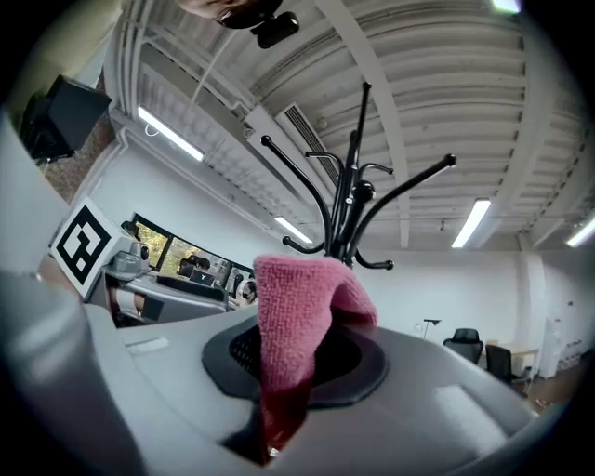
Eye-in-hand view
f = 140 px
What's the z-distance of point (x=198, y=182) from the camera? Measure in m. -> 2.266 m
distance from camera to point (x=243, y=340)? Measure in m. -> 0.062 m
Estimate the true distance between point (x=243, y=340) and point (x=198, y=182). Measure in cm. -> 306.9 cm
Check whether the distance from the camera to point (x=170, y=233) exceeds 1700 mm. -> Yes
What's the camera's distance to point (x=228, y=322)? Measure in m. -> 0.071 m
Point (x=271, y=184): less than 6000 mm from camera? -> Yes
